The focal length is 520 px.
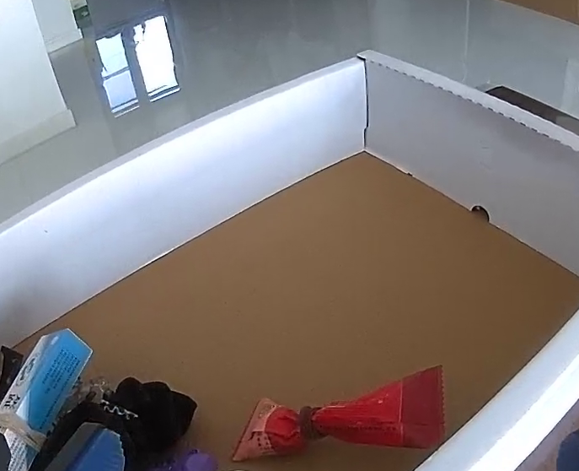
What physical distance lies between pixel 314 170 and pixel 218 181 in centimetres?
8.3

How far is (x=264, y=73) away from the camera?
1.995 m

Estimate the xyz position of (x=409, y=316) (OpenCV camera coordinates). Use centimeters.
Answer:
(6.8, 4.6, 28.8)

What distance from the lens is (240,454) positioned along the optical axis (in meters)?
0.235

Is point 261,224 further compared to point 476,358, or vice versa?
point 261,224

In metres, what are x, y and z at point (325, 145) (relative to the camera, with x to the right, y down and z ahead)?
(0.027, -0.068, 0.390)

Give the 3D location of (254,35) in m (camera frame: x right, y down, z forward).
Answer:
(-0.181, -0.956, 2.365)

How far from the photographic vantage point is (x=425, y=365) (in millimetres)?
262

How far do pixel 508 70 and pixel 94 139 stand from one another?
5.170 feet

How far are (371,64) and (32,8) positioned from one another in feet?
5.729

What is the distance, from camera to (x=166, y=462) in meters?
0.225

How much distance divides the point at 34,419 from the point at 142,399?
0.064 metres

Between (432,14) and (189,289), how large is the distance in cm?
244.2

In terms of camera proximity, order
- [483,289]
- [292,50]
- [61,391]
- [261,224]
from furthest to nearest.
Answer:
[292,50]
[261,224]
[483,289]
[61,391]

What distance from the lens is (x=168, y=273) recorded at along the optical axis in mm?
338

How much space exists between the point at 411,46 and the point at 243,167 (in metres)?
1.928

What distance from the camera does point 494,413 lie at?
153mm

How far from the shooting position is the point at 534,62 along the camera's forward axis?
72.80 inches

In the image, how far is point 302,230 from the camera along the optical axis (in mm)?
354

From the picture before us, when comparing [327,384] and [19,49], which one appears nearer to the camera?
[327,384]

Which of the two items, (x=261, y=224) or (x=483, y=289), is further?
(x=261, y=224)

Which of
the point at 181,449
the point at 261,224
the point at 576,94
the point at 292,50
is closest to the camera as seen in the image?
the point at 181,449

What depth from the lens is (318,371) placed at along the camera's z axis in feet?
0.878
